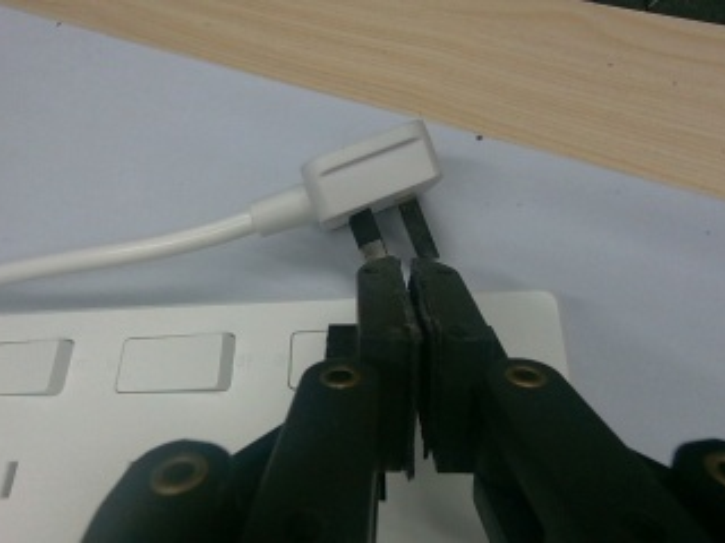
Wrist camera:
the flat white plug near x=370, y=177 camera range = 12.6cm.
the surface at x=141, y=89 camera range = 20.0cm.
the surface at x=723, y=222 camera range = 14.1cm.
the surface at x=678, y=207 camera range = 14.5cm.
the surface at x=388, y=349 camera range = 7.6cm.
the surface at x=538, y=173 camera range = 15.7cm.
